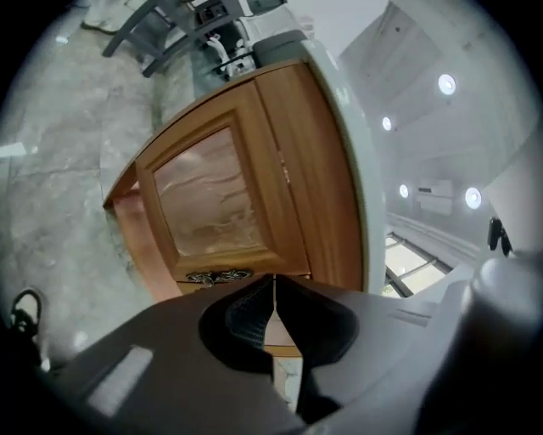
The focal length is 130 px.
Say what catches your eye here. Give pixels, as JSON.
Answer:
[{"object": "ornate metal handle", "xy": [219, 275]}, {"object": "cabinet door", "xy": [208, 199]}]

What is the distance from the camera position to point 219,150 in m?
0.15

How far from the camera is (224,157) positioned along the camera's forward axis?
0.490ft

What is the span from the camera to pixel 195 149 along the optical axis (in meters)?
0.15

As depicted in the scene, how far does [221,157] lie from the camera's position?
0.15 m

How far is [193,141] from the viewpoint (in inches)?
5.88

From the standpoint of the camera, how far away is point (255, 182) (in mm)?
155
